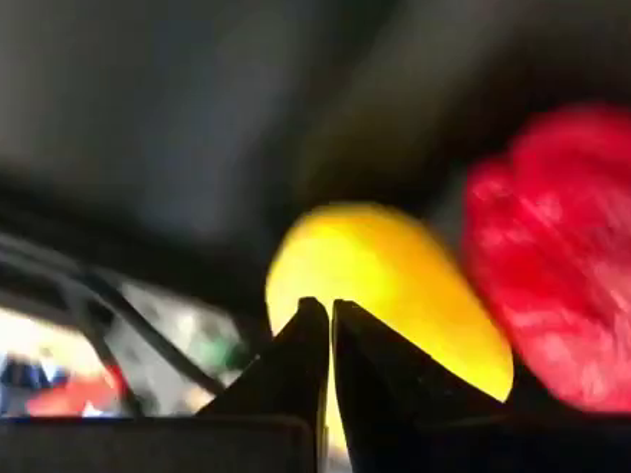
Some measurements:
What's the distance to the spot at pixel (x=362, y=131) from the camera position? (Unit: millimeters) 151
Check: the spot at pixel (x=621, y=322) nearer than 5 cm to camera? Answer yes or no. No.
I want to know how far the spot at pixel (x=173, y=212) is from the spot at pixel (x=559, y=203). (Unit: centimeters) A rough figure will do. 14
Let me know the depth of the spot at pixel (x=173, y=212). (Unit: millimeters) 187
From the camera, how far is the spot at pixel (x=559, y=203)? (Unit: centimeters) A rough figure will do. 12
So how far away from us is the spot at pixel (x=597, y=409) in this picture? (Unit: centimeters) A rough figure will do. 13
